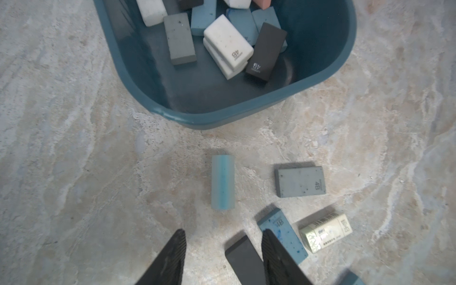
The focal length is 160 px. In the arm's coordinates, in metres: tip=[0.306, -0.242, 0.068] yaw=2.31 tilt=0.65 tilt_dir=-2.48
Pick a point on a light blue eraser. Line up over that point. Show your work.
Light blue eraser: pixel (274, 222)
Where the gripper would land: (221, 213)
Offset right in the image ≈ 0.046 m
Offset up in the image ≈ -0.006 m
Image right, in the arm's axes = (cos(yaw), sin(yaw)) = (cos(2.31), sin(2.31)) = (-0.674, 0.739)
Image up, in the arm's axes = (-sin(yaw), cos(yaw)) = (-0.739, -0.674)
Move = offset right × image right + offset up × image up = 0.046 × (-0.674, 0.739) + (-0.006) × (-0.739, -0.674) = (-0.027, 0.038) m
New position = tip + move = (0.306, -0.242) + (-0.027, 0.038) = (0.279, -0.204) m
Length of the move = √((-0.027)² + 0.038²) = 0.047 m
Lined up before the move (within 0.02 m)? 0.047 ≥ 0.02, so no
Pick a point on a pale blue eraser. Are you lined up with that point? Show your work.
Pale blue eraser: pixel (265, 15)
Where the gripper would land: (221, 213)
Offset right in the image ≈ 0.045 m
Offset up in the image ≈ 0.185 m
Image right, in the arm's axes = (cos(yaw), sin(yaw)) = (cos(2.31), sin(2.31)) = (-0.674, 0.739)
Image up, in the arm's axes = (-sin(yaw), cos(yaw)) = (-0.739, -0.674)
Move = offset right × image right + offset up × image up = 0.045 × (-0.674, 0.739) + 0.185 × (-0.739, -0.674) = (-0.167, -0.091) m
New position = tip + move = (0.306, -0.242) + (-0.167, -0.091) = (0.139, -0.333) m
Length of the move = √((-0.167)² + (-0.091)²) = 0.190 m
Lined up (within 0.02 m)? 0.190 ≥ 0.02, so no
